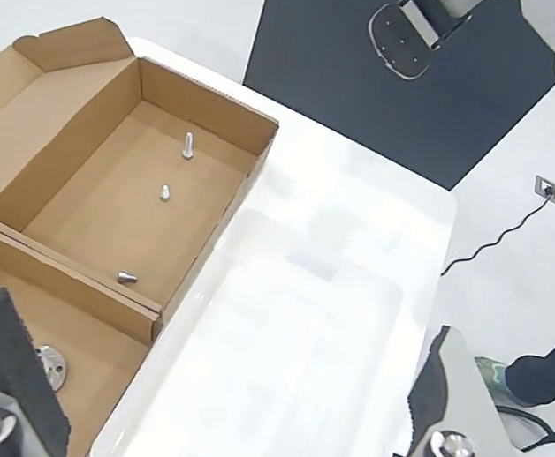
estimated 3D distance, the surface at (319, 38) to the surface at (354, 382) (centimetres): 103
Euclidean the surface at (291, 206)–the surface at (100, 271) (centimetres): 27
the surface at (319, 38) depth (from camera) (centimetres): 125
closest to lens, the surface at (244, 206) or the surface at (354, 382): surface at (354, 382)
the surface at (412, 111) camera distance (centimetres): 130
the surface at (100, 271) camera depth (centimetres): 47
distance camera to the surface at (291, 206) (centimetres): 61
